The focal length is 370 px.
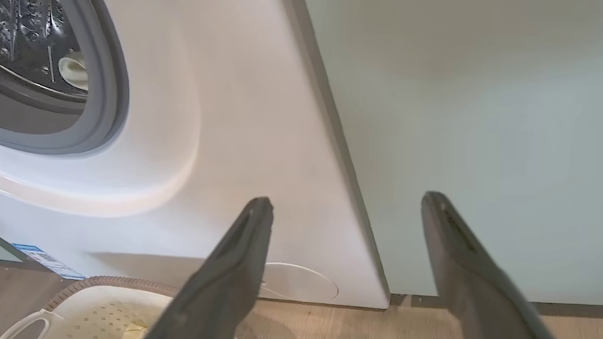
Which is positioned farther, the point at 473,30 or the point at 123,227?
the point at 123,227

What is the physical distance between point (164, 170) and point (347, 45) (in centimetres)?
24.6

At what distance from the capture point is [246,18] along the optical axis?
20.8cm

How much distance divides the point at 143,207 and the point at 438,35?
35.1 cm

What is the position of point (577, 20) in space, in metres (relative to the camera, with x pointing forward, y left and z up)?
(0.157, -0.134, 0.072)

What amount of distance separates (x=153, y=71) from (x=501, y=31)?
23.8 centimetres

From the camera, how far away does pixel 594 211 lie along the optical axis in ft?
0.803

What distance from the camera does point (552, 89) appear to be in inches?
7.31

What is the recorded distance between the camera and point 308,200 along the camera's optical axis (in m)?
0.323

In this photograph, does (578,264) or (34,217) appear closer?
(578,264)

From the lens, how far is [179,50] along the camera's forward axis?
253mm

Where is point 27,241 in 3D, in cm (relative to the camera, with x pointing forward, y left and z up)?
(58.8, 40.7, -10.7)

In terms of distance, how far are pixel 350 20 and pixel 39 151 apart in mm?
380

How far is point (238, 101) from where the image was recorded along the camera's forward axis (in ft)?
0.842

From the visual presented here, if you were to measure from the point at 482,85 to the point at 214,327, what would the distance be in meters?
0.190

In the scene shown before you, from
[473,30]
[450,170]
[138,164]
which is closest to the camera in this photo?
[473,30]

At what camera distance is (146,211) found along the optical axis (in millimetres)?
413

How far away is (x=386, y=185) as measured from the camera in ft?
0.924

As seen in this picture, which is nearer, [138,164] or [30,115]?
[138,164]

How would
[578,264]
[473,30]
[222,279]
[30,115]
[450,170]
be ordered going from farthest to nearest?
[30,115] → [578,264] → [450,170] → [473,30] → [222,279]

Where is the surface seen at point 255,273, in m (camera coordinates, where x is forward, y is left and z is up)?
(0.088, 0.010, -0.025)

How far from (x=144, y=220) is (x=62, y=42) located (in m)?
0.224

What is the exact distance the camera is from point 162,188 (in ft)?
1.279
